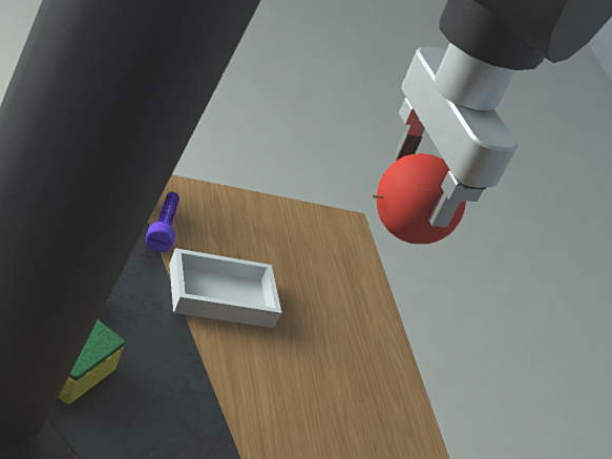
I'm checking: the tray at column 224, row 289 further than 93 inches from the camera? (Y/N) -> N
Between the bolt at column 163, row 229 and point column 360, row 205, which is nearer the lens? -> The bolt at column 163, row 229 is closer.
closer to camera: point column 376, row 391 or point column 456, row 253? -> Point column 376, row 391 is in front.
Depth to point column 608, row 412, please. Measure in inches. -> Maybe 98.0 inches.
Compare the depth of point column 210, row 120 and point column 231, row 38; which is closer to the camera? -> Point column 231, row 38 is closest.
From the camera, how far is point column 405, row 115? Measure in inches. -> Maybe 30.4 inches.
